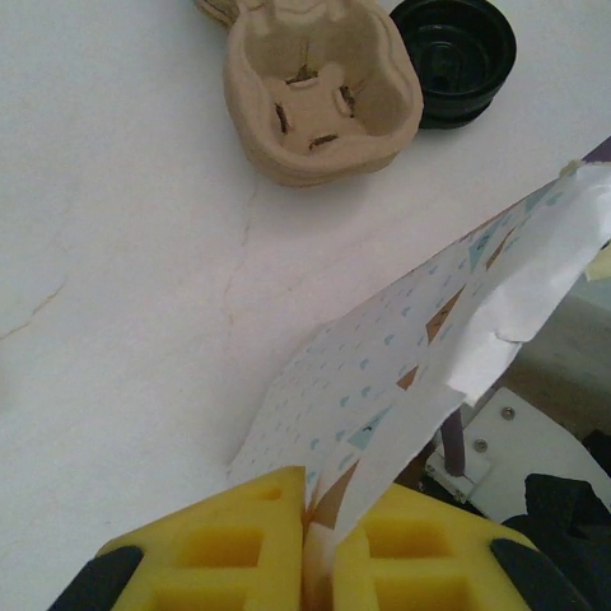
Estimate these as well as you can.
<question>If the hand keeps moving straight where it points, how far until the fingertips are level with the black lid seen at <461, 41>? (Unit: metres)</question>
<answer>Approx. 0.329 metres.</answer>
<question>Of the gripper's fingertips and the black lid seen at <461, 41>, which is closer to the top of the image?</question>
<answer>The black lid seen at <461, 41> is nearer the top of the image than the gripper's fingertips.</answer>
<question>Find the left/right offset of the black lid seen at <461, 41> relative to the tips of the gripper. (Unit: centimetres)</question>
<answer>Estimate: 10.5 centimetres to the right.</answer>
